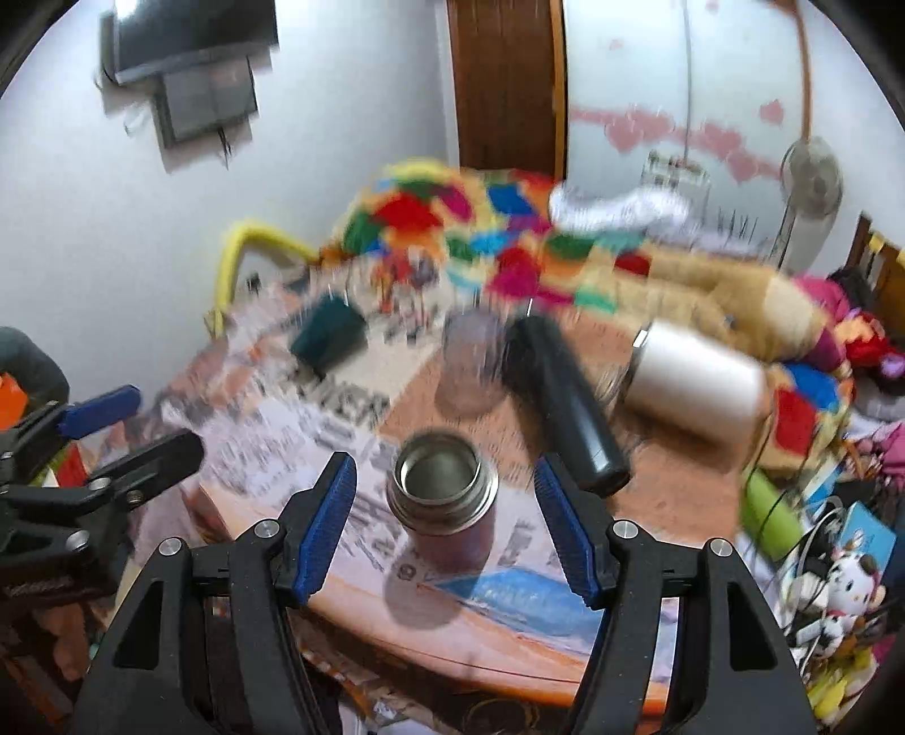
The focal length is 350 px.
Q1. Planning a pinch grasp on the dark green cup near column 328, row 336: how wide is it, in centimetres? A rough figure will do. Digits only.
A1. 9

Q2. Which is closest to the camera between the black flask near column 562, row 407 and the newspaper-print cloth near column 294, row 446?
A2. black flask

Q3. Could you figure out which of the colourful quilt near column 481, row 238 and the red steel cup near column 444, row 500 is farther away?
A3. colourful quilt

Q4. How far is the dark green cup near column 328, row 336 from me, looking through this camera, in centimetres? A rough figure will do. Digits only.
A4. 38

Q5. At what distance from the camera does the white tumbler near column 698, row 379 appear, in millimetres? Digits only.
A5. 244

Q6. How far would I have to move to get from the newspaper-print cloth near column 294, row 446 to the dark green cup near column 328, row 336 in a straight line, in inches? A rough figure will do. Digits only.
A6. 5

